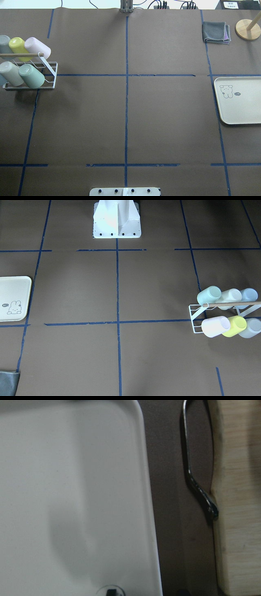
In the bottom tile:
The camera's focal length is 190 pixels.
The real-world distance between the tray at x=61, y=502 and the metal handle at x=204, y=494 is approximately 11.2cm.
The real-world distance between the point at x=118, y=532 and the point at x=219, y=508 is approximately 7.8cm.
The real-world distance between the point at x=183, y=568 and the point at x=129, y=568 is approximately 4.3cm.
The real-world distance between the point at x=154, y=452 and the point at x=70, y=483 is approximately 7.1cm.
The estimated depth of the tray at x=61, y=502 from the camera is 15.2cm.
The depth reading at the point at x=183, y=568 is 15.1cm.
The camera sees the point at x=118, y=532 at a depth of 15.2cm.
